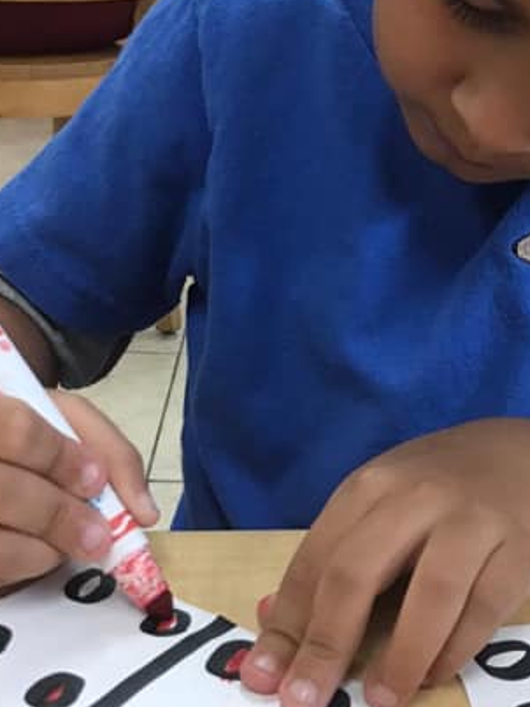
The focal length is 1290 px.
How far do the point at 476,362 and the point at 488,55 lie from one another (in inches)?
9.3

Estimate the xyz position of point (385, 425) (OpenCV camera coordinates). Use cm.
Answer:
(6, 4, 69)

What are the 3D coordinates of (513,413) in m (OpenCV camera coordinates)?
(0.13, 0.03, 0.69)

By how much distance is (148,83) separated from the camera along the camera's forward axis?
27.6 inches

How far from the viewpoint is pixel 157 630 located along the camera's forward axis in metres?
0.50

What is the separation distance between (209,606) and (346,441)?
0.68 ft

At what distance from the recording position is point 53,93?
6.62 feet

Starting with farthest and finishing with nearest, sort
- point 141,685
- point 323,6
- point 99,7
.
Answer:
point 99,7 → point 323,6 → point 141,685

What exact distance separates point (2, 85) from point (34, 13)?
0.13 metres

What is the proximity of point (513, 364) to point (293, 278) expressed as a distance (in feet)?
0.41

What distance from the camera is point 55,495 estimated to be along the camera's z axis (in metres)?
0.51

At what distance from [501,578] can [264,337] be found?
0.25 metres

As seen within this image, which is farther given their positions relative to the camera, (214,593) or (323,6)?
(323,6)

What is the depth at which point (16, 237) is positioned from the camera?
72cm

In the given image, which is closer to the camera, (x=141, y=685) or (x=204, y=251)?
(x=141, y=685)

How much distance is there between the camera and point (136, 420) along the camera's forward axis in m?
1.95

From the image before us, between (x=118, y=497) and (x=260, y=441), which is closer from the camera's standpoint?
(x=118, y=497)

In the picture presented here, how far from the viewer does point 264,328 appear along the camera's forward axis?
71 centimetres

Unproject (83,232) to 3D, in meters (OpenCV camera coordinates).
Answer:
(-0.10, -0.07, 0.71)

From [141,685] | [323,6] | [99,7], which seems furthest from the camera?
[99,7]

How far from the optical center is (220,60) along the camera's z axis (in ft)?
2.23

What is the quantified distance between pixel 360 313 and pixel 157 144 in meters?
0.14

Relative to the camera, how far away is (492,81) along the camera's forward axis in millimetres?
478
